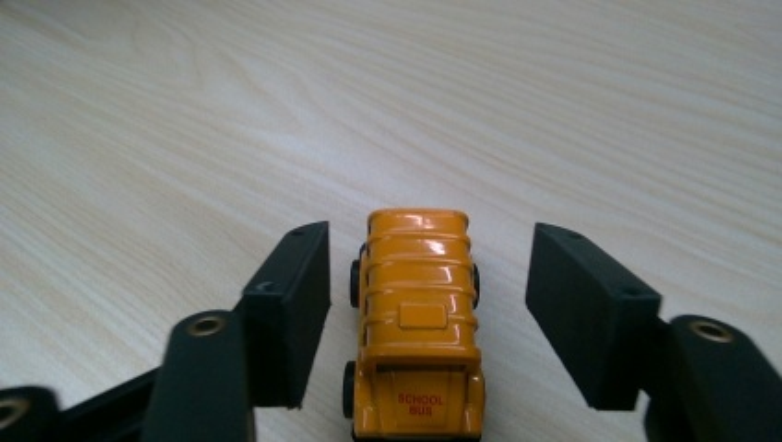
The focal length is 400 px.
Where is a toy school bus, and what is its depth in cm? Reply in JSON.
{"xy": [419, 319], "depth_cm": 8.4}
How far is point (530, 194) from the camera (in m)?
0.16
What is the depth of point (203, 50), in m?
0.20
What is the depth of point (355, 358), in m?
0.13
